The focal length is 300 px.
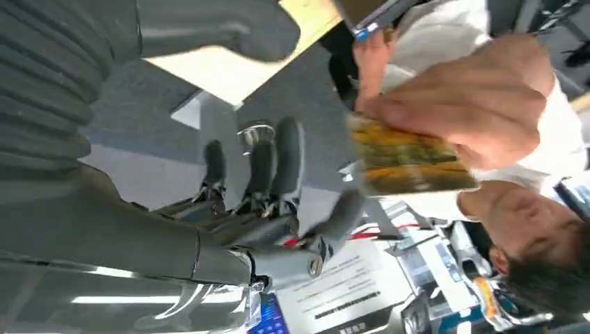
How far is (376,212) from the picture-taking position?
3308mm

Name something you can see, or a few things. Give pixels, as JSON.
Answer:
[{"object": "card", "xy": [407, 163]}]

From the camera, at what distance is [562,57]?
7.314ft

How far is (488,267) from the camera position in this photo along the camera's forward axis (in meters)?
1.455
